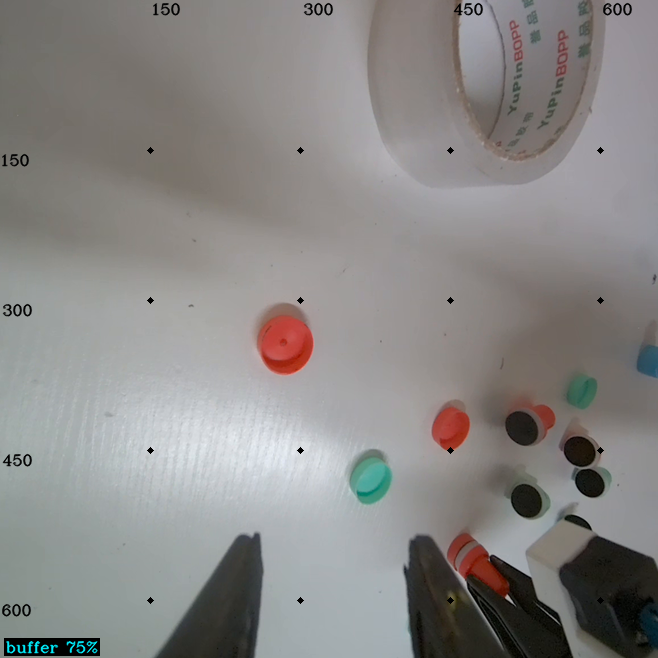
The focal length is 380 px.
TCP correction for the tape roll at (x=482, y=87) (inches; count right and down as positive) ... [3.0, -4.3]
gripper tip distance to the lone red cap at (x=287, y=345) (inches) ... 4.2
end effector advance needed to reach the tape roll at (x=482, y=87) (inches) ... 6.8
